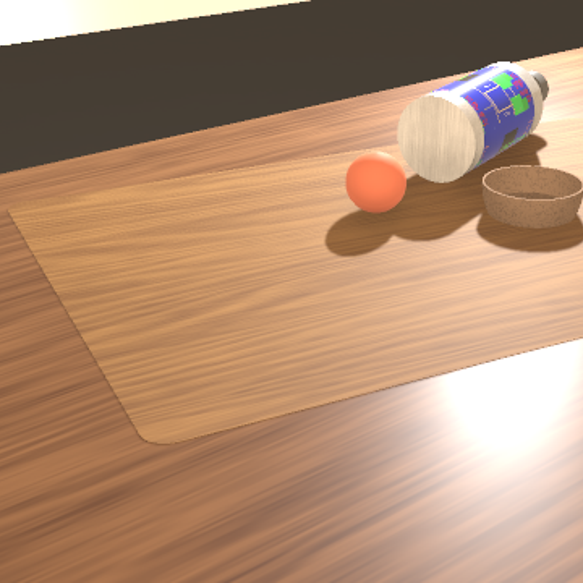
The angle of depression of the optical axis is 25°.
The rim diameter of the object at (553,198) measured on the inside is 0.068 m.
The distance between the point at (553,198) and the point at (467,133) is 0.078 m.
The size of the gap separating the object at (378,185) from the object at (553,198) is 0.053 m.
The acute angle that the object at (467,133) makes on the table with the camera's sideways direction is 54°.
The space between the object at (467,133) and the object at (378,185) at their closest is 0.054 m.
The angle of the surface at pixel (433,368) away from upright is 89°.
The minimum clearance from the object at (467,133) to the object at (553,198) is 0.022 m.
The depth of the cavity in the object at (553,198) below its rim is 0.019 m.
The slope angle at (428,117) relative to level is 90°.
